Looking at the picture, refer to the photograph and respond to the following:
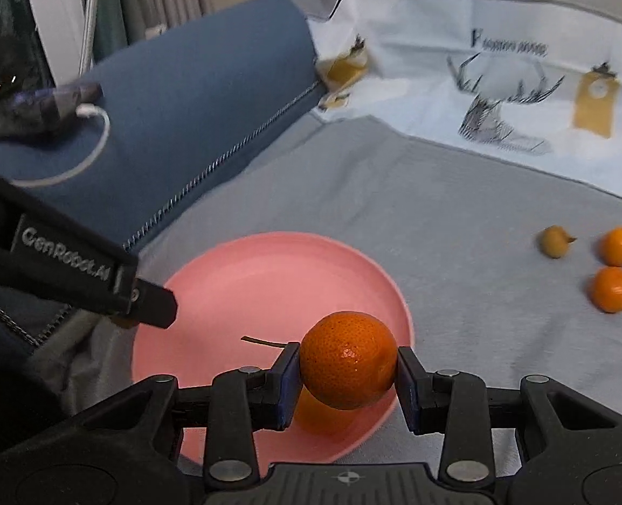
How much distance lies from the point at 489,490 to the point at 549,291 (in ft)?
0.963

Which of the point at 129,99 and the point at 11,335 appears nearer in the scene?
the point at 11,335

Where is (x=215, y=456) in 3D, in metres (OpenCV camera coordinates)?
(-0.017, 0.035, 0.062)

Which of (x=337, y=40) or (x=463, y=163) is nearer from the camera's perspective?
(x=463, y=163)

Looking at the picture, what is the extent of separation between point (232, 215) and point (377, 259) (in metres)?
0.145

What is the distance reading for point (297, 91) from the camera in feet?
1.715

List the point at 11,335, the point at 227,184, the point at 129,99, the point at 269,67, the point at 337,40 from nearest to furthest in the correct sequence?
1. the point at 11,335
2. the point at 129,99
3. the point at 227,184
4. the point at 269,67
5. the point at 337,40

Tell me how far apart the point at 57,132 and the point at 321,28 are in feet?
1.303

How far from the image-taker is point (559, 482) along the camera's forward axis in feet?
0.151

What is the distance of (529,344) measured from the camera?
25.9cm

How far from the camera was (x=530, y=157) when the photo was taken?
421 millimetres

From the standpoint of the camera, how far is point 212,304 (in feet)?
1.024

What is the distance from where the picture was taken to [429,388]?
0.324ft

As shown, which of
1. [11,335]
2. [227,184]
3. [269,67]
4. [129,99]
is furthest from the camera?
[269,67]

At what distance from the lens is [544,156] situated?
41.8 centimetres

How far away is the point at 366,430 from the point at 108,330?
21.6 centimetres

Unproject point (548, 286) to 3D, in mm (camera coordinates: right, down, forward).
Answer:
(197, 28, 294)

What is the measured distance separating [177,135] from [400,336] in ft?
0.901

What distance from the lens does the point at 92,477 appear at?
0.051 m

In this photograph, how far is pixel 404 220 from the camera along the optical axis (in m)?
0.372

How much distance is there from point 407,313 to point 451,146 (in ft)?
0.900

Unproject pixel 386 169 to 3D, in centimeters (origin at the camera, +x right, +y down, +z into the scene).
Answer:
(8.1, -9.1, 42.8)

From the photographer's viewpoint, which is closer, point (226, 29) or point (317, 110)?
point (226, 29)
